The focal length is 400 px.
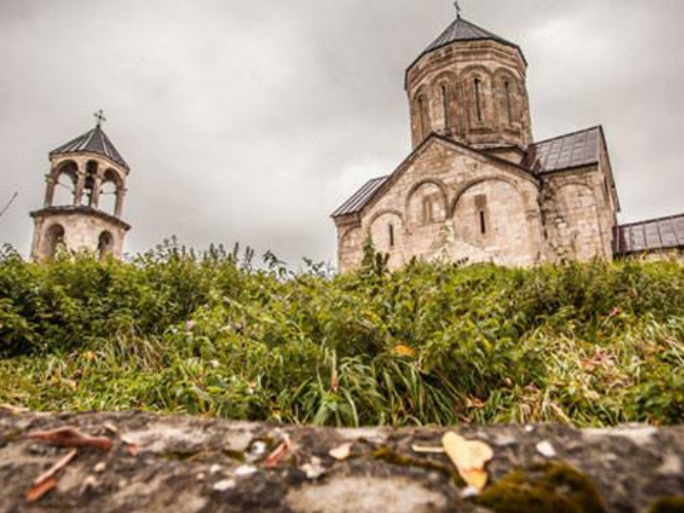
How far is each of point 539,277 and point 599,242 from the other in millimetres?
10116

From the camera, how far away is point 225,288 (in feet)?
16.2

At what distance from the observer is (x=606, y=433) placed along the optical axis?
1154 millimetres

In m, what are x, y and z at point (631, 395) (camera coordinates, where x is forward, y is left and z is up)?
(2.24, -1.63, -0.78)

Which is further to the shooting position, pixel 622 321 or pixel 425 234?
pixel 425 234

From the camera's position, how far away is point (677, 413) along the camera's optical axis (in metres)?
1.99

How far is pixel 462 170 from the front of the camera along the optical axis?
1365 cm

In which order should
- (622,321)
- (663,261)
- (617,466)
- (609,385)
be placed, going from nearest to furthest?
(617,466) → (609,385) → (622,321) → (663,261)

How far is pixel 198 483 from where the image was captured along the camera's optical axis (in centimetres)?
112

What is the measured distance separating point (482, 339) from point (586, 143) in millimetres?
16023

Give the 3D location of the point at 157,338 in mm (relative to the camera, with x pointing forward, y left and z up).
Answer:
(4040, 1843, -819)

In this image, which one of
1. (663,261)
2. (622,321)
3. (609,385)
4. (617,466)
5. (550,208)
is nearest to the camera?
(617,466)

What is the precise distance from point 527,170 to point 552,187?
4.26ft

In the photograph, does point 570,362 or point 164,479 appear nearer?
point 164,479

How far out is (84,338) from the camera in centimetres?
410

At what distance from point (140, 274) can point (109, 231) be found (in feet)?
60.1

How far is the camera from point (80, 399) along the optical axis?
3.01 metres

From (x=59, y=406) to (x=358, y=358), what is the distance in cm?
227

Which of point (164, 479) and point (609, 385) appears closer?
point (164, 479)

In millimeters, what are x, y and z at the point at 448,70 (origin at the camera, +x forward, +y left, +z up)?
(16109, -4275, 7474)

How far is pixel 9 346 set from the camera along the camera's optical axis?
3.99 metres

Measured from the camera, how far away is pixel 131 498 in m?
1.07

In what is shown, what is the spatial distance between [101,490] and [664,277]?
5079mm
